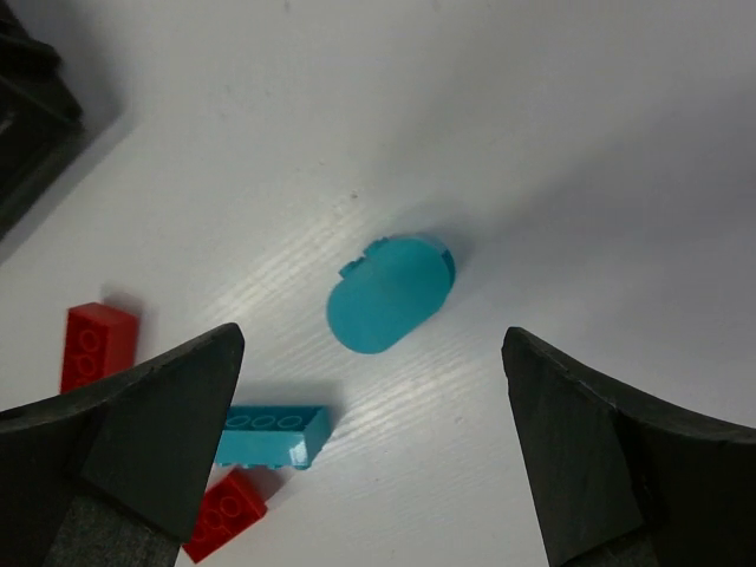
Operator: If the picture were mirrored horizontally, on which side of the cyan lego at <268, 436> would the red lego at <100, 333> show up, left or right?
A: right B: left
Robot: A
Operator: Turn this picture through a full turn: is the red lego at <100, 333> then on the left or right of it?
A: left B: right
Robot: A
